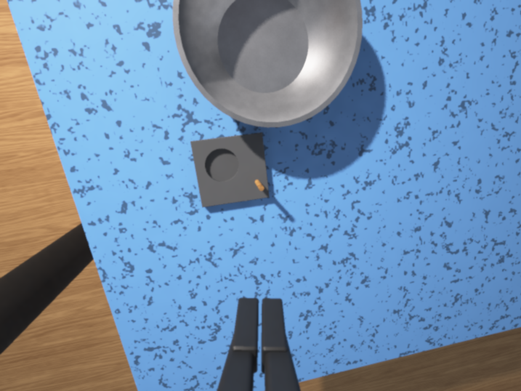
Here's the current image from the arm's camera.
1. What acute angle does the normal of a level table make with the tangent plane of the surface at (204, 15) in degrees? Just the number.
41
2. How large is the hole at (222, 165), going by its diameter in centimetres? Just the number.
3.7
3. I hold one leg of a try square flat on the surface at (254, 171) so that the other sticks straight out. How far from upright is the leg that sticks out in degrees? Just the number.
0
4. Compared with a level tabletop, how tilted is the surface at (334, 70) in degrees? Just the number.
59
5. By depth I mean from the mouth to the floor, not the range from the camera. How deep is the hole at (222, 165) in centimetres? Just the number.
0.6
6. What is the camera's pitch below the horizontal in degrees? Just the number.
74
